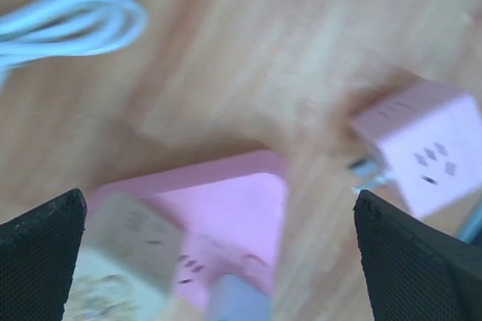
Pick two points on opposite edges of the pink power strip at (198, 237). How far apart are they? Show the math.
Actual size ≈ 8.1 cm
Edge pixels: (183, 166), (209, 286)
Size in pixels = √((209 - 183)² + (286 - 166)²) = 123 px
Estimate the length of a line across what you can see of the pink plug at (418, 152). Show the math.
Actual size ≈ 7.6 cm
Edge pixels: (391, 97), (445, 205)
Size in pixels = √((445 - 391)² + (205 - 97)²) = 121 px
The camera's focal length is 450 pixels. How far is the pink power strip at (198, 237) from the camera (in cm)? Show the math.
Depth = focal length · actual size / size in pixels = 450 · 8.1 / 123 = 29.6 cm
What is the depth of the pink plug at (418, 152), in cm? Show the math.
Depth = focal length · actual size / size in pixels = 450 · 7.6 / 121 = 28.3 cm
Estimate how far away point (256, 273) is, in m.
0.291
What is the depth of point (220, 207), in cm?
27.4
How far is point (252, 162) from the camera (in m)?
0.281
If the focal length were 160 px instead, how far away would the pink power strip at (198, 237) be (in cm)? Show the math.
Depth = focal length · actual size / size in pixels = 160 · 8.1 / 123 = 10.5 cm
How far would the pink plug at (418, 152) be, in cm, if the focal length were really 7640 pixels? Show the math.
Depth = focal length · actual size / size in pixels = 7640 · 7.6 / 121 = 479.9 cm
